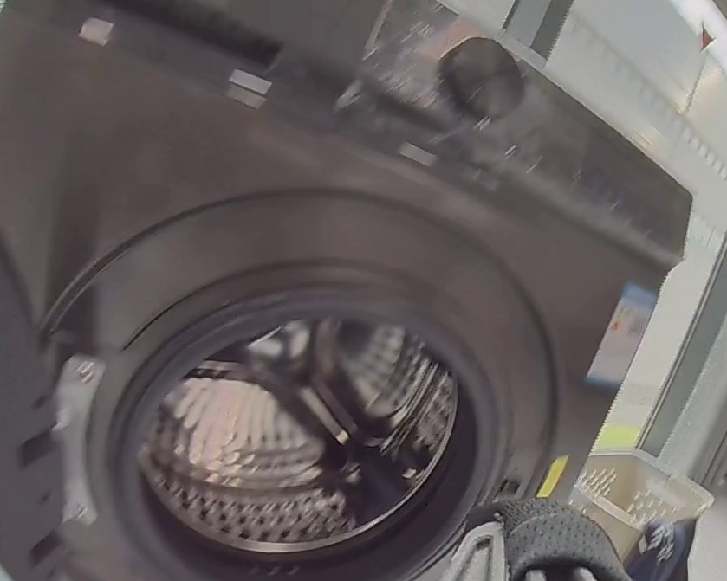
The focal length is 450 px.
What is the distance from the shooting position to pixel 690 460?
1456 millimetres

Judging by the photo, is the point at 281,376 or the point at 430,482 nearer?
the point at 430,482

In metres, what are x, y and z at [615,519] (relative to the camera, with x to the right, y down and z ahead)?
(0.400, 0.395, 0.620)

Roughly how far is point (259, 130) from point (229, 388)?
42.9cm

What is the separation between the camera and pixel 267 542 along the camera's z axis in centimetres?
44.5

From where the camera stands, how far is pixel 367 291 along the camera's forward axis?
31.9cm

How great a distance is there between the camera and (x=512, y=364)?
37.5cm

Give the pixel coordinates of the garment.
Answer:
(567, 547)

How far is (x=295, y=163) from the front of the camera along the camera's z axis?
276mm

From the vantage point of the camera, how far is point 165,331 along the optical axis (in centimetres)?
29.0

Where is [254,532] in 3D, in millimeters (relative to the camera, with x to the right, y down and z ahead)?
(-128, 254, 460)

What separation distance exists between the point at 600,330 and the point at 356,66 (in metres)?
0.317

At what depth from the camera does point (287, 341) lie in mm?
609

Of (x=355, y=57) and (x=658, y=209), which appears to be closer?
(x=355, y=57)

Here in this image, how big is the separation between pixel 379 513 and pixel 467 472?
0.470 ft

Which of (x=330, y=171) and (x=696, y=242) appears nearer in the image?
(x=330, y=171)

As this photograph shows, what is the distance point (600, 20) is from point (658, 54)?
0.985ft

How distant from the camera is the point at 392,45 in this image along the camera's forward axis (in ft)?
0.859
